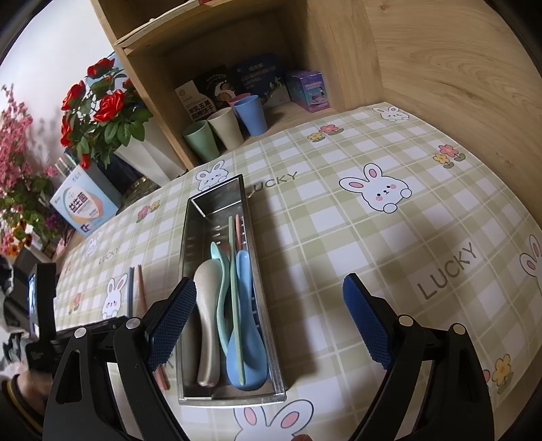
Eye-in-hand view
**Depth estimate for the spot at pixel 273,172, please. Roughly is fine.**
352 mm.

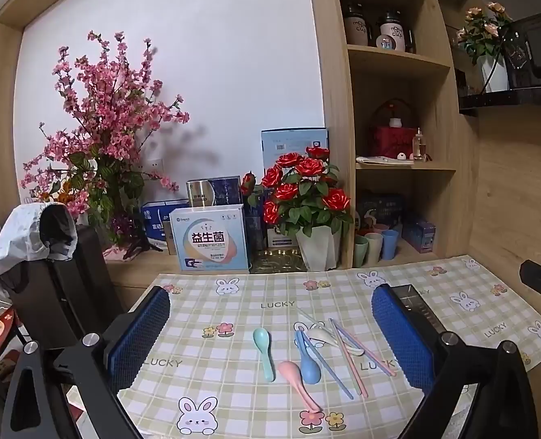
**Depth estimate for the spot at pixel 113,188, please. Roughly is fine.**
979 mm.

